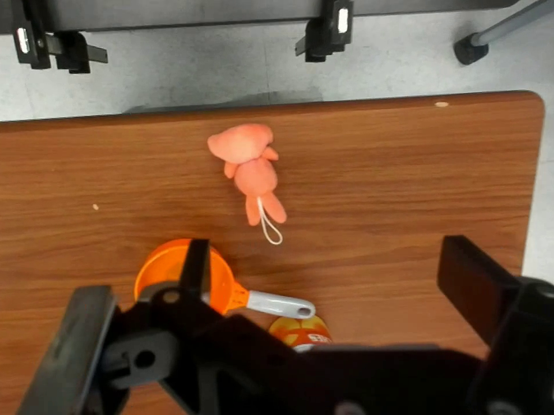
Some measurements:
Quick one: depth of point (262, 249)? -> 16 inches
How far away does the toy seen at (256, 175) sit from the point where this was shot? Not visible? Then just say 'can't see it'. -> 13 inches
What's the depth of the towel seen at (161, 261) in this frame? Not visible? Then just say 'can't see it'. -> can't see it
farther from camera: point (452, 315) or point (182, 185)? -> point (452, 315)
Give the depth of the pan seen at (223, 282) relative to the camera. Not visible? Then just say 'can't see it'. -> 15 inches
